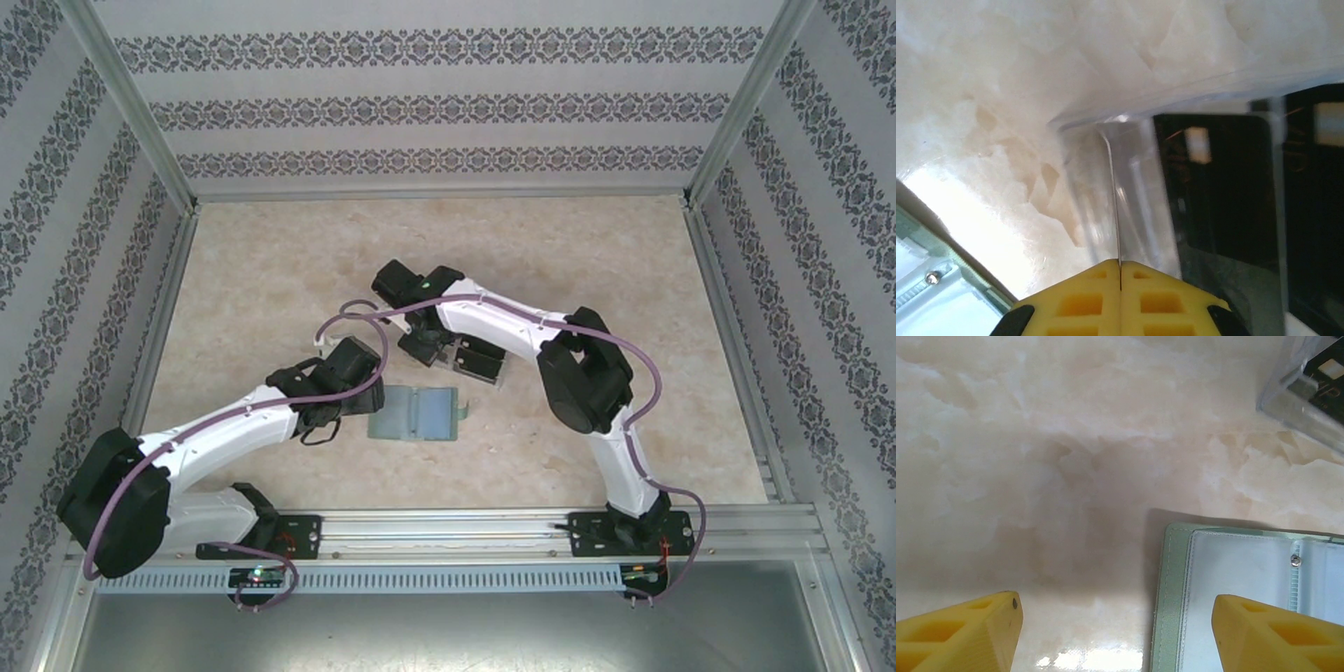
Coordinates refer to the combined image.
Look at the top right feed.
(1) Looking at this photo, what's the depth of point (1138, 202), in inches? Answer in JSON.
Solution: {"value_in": 5.6}
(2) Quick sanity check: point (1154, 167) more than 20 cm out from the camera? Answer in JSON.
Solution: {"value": false}
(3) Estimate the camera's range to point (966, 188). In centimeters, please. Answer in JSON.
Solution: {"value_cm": 12.4}
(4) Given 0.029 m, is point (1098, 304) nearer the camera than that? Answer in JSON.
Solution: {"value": false}
